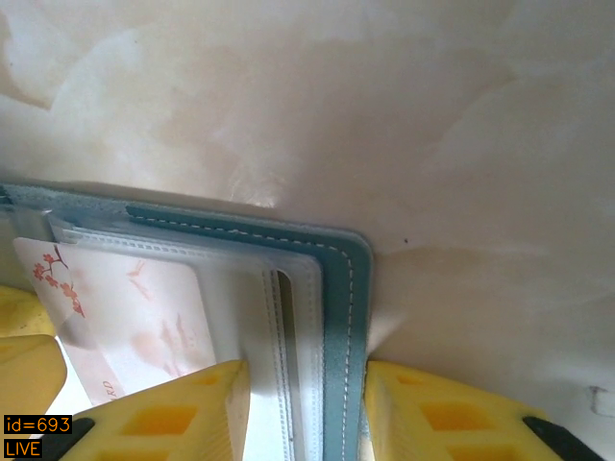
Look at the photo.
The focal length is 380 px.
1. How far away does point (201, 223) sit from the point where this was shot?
Depth: 84 millimeters.
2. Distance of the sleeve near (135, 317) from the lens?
Approximately 103 millimeters.
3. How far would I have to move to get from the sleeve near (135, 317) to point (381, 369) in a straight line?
I'd say 67 millimeters.
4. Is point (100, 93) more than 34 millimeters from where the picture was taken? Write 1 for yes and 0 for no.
1
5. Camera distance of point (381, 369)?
It's about 83 millimeters away.
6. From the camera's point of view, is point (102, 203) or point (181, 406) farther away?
Point (102, 203) is the farther one.
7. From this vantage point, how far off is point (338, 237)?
It's roughly 75 millimeters from the lens.
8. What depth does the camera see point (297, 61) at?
The camera is 63 millimeters from point (297, 61).
